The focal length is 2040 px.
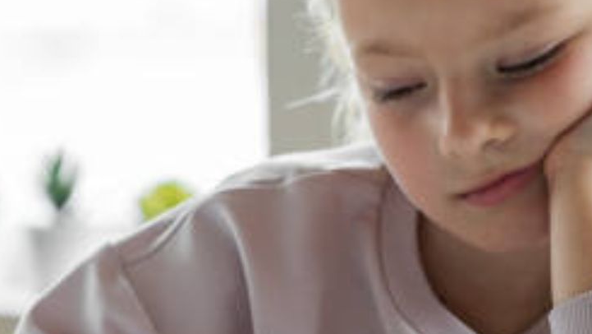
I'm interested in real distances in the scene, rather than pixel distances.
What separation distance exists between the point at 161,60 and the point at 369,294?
1168 mm

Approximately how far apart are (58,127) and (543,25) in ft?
4.58

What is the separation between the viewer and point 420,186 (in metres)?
1.14

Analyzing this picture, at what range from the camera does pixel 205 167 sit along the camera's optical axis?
2376 mm

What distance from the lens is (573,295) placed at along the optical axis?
3.53ft

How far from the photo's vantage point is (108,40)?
2413mm

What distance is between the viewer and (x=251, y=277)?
1.27 m

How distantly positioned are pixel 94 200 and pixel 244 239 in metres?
1.13

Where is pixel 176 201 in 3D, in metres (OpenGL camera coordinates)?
(-0.12, -0.04, -2.08)

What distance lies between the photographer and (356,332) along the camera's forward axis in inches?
49.5

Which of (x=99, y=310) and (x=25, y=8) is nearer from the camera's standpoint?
(x=99, y=310)

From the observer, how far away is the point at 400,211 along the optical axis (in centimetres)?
129

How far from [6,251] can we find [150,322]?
116 cm

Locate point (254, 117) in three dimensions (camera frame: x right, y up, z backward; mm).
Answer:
(-49, 58, -2363)

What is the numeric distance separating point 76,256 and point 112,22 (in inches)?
12.2

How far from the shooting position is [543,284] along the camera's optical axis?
1268 mm

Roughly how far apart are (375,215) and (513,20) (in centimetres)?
23

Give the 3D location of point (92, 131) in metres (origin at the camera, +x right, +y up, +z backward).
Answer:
(-0.24, 0.04, -2.42)

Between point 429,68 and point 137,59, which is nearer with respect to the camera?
point 429,68

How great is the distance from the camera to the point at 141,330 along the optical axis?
1247 mm

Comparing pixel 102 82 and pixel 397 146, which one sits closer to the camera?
pixel 397 146
